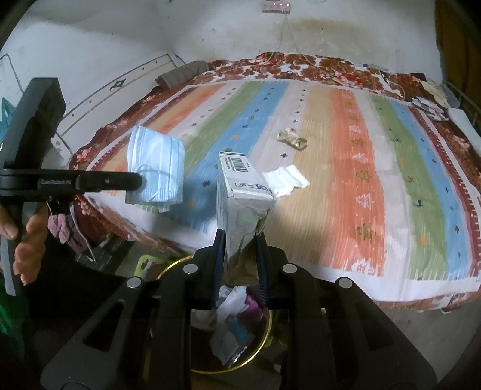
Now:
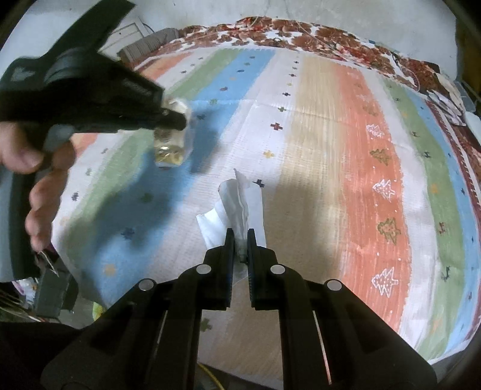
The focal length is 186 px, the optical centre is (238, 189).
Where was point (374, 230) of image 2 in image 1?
[352, 175]
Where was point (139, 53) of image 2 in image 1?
[175, 81]
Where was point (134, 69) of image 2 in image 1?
[176, 94]
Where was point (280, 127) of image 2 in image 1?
[294, 130]
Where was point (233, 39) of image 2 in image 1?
[255, 73]
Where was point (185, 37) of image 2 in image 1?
[215, 69]
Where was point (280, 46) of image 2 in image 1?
[292, 78]
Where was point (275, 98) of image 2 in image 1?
[290, 115]
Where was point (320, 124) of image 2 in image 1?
[318, 128]
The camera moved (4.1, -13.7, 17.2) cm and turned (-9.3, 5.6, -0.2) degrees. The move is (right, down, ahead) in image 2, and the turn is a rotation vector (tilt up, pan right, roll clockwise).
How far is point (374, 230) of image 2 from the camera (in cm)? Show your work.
Match in image 1: (352, 175)
Lens distortion: too large to triangulate
Estimated depth ≈ 18.1 cm
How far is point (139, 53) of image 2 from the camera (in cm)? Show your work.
Match in image 1: (175, 81)
Lens distortion: too large to triangulate
Estimated depth ≈ 71.3 cm
